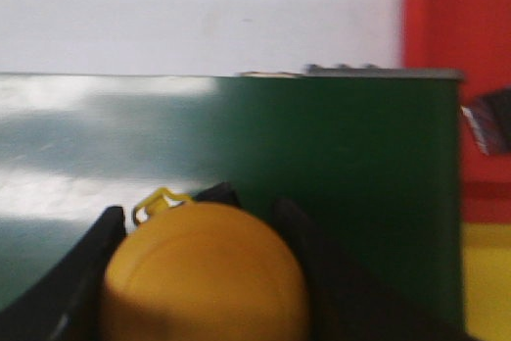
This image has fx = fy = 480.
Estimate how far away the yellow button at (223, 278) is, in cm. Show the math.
Physical span ≈ 3.6 cm
Opposite edges: (105, 278), (302, 278)
Span in pixels = 302 - 105 = 197 px
Distance from the camera = focal length * physical span / span in pixels = 480 * 3.6 / 197 = 8.8 cm
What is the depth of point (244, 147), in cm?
23.4
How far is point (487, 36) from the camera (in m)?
0.313
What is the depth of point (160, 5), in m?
0.327
